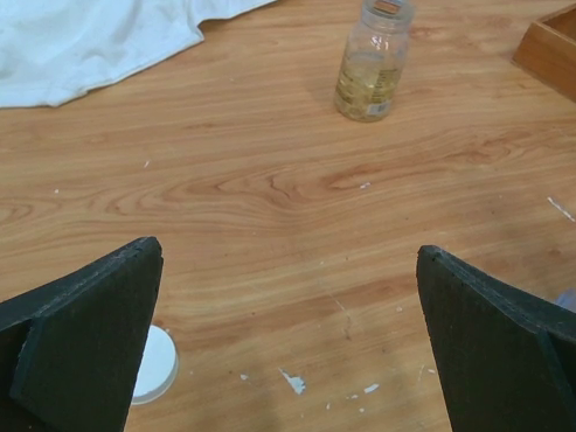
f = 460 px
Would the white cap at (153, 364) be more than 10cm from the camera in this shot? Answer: yes
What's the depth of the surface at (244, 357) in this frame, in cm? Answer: Roughly 25.9cm.
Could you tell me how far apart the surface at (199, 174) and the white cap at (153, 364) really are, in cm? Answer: Looks like 14.8cm.
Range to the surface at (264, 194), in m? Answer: The depth is 0.334m.
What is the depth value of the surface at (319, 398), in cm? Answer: It's 24.9cm away.
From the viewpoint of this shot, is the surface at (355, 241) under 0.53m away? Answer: yes
